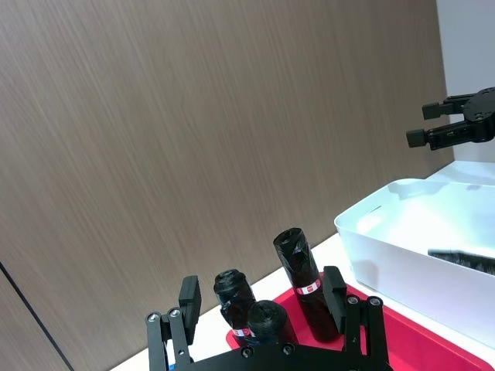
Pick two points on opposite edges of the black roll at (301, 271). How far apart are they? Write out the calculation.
Real size ≈ 16.3 cm
Edges: (285, 230), (329, 340)
Size in pixels = √((329 - 285)² + (340 - 230)²) = 118 px
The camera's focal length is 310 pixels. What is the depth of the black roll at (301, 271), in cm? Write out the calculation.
Distance from the camera = focal length × real size / size in pixels = 310 × 16.3 / 118 = 42.8 cm
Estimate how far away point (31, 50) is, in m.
0.413
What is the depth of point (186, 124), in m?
0.516
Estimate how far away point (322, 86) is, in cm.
62.4
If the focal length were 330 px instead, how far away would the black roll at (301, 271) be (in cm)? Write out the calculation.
Distance from the camera = focal length × real size / size in pixels = 330 × 16.3 / 118 = 45.6 cm
